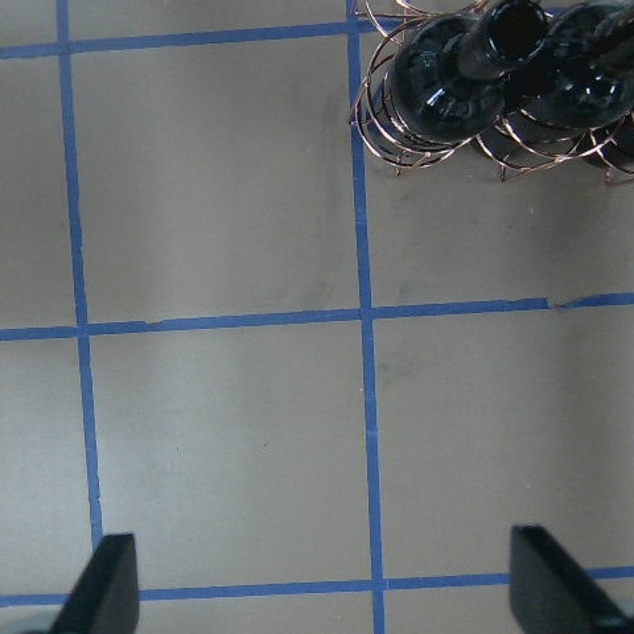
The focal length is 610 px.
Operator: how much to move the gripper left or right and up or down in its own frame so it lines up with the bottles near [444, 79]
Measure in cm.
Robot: Right by 8.2 cm, up by 17.3 cm.
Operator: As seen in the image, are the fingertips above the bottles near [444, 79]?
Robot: No.
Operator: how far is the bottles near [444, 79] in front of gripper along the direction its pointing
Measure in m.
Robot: 0.193 m.
